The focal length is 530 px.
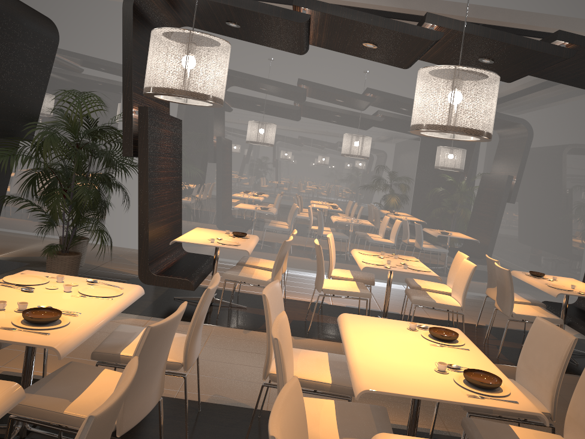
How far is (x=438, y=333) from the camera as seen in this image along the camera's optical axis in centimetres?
314

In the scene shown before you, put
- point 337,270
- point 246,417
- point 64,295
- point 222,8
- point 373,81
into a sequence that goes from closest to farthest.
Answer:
point 64,295
point 246,417
point 222,8
point 337,270
point 373,81

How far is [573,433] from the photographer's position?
8.45 feet

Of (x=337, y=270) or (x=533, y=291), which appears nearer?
(x=337, y=270)

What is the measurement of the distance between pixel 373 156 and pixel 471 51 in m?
2.74

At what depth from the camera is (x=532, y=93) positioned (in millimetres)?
7775

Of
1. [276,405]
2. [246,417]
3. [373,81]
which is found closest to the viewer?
[276,405]

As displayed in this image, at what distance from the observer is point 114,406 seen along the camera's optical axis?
1.55 m

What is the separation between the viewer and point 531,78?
25.5ft

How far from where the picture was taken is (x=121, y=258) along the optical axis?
7.56 metres

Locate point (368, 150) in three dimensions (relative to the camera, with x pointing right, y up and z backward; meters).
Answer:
(1.14, 1.04, -7.91)

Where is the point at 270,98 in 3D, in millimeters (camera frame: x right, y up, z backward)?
(-338, 1815, -7856)

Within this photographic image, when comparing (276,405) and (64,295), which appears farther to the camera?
(64,295)

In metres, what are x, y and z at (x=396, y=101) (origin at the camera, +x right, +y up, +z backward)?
(1.56, 1.77, -7.82)

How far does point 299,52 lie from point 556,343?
14.1 ft

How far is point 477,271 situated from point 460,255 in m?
2.12

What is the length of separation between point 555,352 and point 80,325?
2.51 meters

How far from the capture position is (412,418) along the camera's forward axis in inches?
110

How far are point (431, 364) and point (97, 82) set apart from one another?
274 inches

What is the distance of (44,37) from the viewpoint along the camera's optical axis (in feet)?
19.4

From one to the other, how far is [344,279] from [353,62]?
3.56 m

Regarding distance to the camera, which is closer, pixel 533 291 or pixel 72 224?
pixel 72 224

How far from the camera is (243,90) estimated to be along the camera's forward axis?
7854mm
